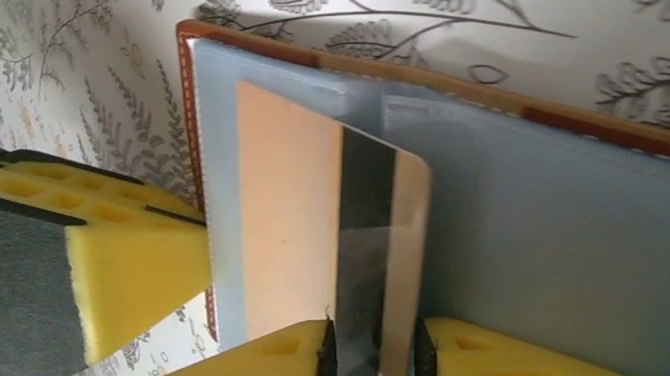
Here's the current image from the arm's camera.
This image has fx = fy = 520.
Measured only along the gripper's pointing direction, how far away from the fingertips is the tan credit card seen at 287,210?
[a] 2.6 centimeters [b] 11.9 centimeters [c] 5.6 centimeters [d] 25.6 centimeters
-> [a]
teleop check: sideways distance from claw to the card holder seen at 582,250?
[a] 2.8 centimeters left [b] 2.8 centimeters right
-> [b]
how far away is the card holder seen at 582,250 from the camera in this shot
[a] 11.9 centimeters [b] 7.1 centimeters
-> [b]
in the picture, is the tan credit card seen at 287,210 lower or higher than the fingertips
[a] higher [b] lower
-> [a]
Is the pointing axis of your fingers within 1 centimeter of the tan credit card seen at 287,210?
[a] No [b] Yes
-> [a]
